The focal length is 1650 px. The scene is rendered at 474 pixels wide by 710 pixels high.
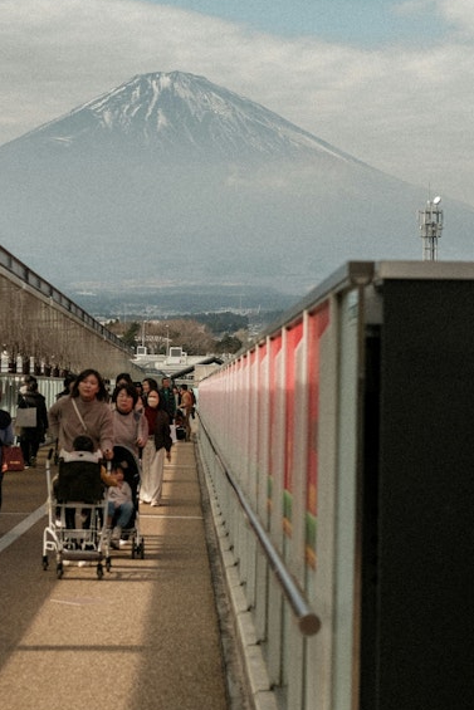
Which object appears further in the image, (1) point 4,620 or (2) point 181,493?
(2) point 181,493

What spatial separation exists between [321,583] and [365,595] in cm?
46

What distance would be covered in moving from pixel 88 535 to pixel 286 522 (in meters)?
7.69

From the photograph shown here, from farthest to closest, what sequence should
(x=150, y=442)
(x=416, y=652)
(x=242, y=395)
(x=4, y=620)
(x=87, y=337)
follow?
(x=87, y=337) → (x=150, y=442) → (x=242, y=395) → (x=4, y=620) → (x=416, y=652)

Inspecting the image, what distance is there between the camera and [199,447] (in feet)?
141

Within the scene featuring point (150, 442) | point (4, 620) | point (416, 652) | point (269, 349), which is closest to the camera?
point (416, 652)

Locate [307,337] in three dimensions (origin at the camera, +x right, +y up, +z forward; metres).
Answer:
(0.26, 0.07, 6.20)

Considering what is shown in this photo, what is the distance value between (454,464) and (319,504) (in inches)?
34.8

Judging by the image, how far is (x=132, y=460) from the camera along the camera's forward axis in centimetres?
1638

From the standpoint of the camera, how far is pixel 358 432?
467cm

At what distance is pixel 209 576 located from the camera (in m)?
15.1

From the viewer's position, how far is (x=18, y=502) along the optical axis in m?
24.3

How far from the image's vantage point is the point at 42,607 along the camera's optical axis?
1240 centimetres

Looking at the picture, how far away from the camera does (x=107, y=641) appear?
10720mm

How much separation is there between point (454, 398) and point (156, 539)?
47.7 feet

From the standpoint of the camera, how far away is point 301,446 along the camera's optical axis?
6.34 m

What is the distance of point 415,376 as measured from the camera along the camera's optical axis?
458 centimetres

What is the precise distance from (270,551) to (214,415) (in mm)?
18838

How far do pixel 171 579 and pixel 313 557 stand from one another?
892 cm

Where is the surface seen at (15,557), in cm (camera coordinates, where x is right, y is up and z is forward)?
(-216, -197, 1611)

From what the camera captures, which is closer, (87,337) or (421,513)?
(421,513)

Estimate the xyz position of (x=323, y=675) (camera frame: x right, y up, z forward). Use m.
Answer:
(0.27, -1.00, 5.21)
